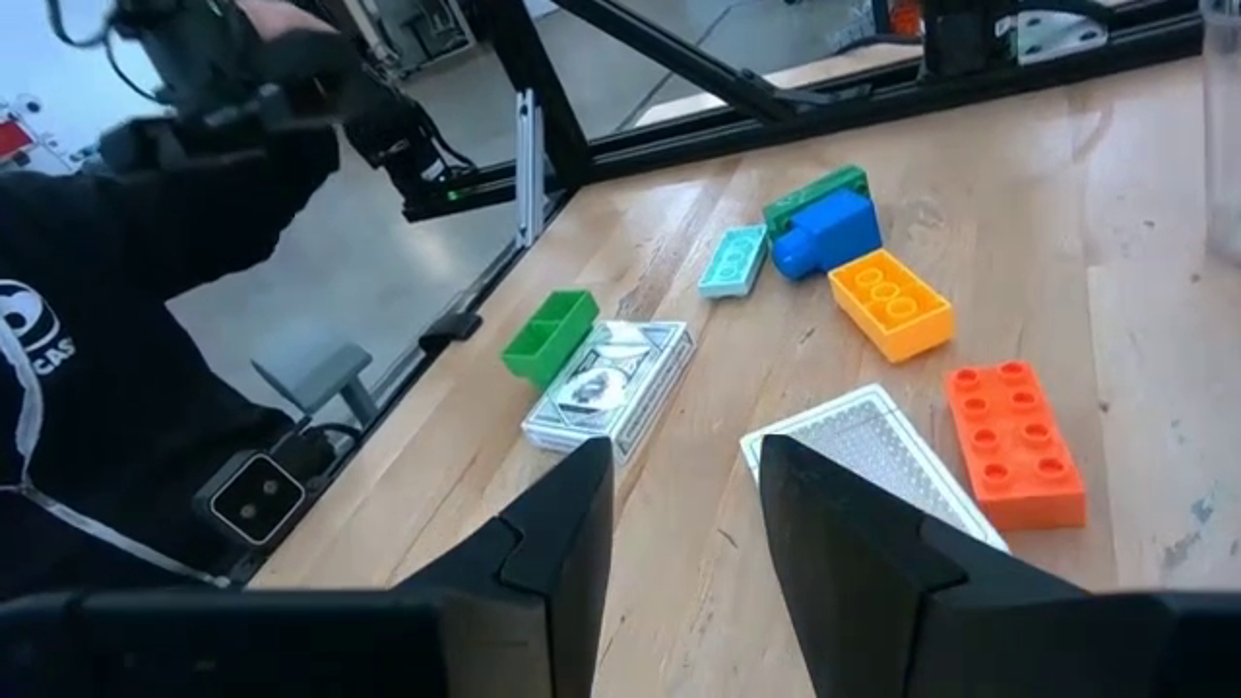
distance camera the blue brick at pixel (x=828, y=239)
About 0.359 meters
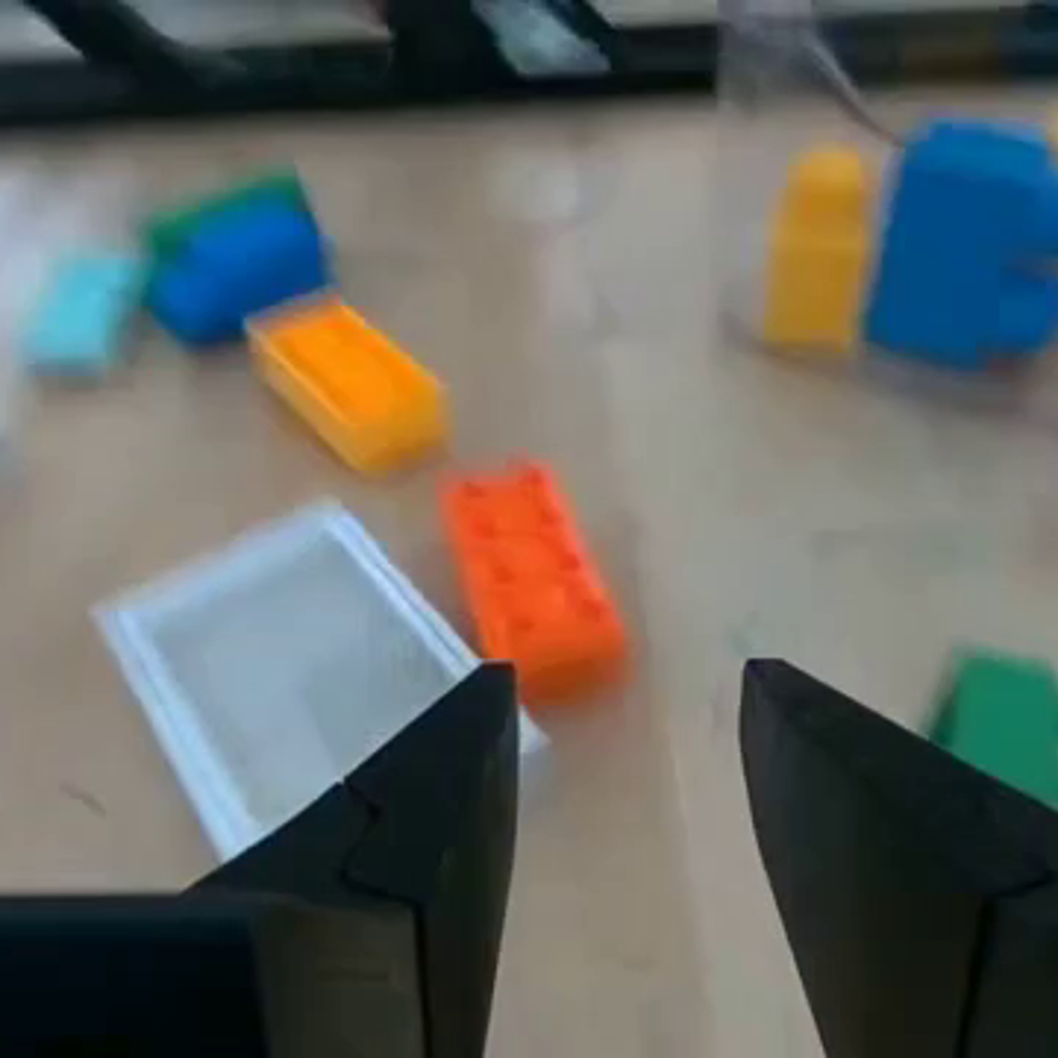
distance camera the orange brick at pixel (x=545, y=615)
About 0.220 meters
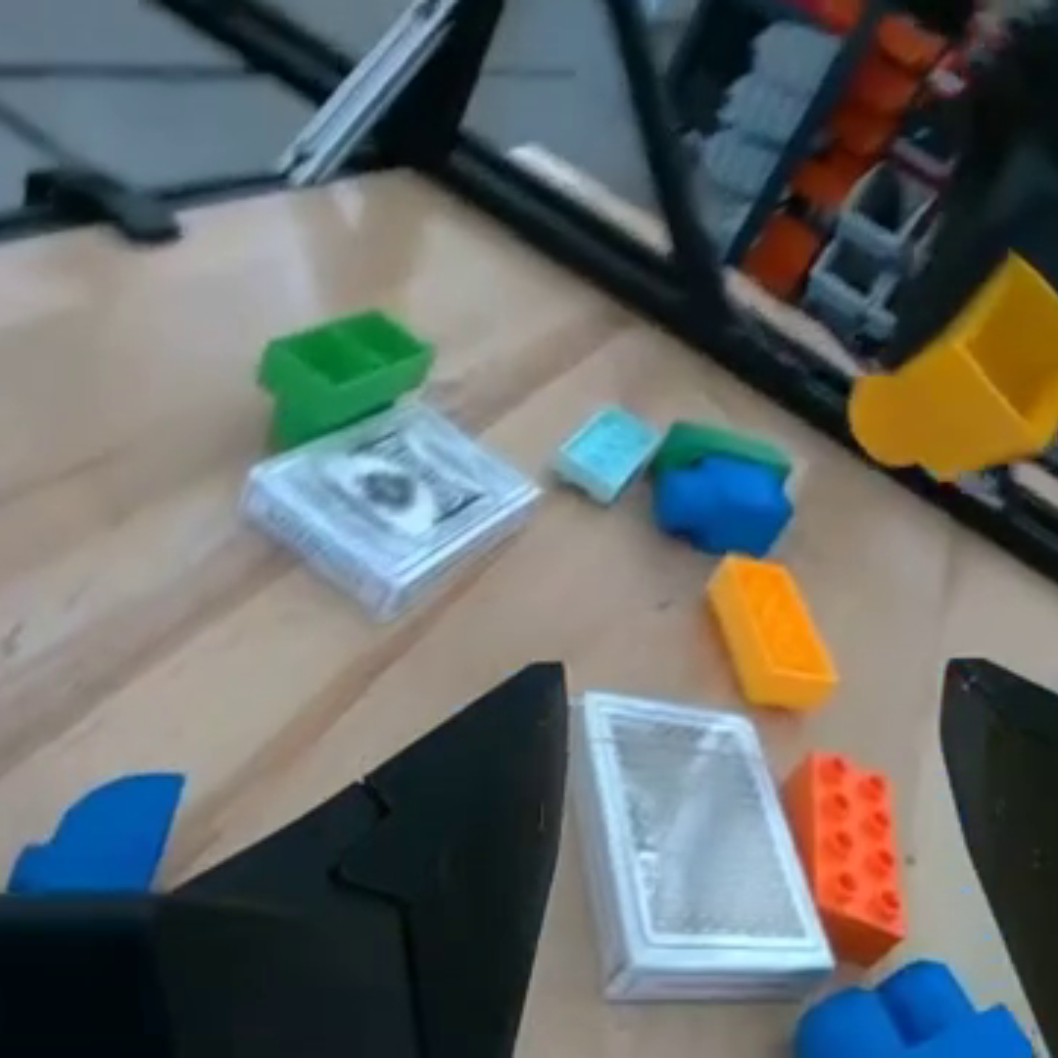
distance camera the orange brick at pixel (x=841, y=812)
About 0.313 meters
